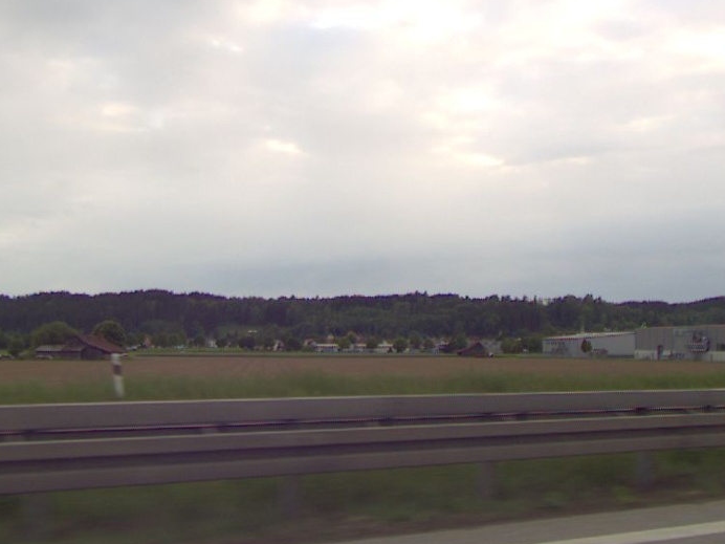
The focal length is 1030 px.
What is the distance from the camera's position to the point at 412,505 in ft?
26.4

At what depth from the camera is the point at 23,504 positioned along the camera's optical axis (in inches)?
258

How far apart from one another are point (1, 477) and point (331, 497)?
9.63 ft

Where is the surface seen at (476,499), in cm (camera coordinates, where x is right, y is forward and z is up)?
(91, 845, -179)

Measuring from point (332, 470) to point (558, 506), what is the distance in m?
2.03

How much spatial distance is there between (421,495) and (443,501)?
23cm

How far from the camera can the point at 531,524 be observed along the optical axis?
7780mm

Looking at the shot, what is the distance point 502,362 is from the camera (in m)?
32.9

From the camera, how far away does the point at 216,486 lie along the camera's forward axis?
325 inches

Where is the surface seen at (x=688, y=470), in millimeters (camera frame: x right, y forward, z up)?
(3315, 10811, -1959)

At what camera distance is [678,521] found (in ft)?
26.6

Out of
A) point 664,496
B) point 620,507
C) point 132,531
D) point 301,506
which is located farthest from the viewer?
point 664,496

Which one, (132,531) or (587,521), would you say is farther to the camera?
(587,521)

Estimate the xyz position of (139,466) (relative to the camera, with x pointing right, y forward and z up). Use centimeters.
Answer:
(-150, 675, -125)

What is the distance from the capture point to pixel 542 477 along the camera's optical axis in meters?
9.65

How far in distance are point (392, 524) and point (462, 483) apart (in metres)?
1.77

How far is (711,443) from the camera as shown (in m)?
10.2

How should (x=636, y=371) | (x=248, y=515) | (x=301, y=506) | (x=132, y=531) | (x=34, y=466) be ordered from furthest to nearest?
(x=636, y=371)
(x=301, y=506)
(x=248, y=515)
(x=132, y=531)
(x=34, y=466)

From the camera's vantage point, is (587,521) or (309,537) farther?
(587,521)

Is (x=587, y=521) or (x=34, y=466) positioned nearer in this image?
(x=34, y=466)

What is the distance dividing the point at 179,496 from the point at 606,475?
441 cm

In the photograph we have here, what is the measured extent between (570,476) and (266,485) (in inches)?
124

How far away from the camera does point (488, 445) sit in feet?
28.1
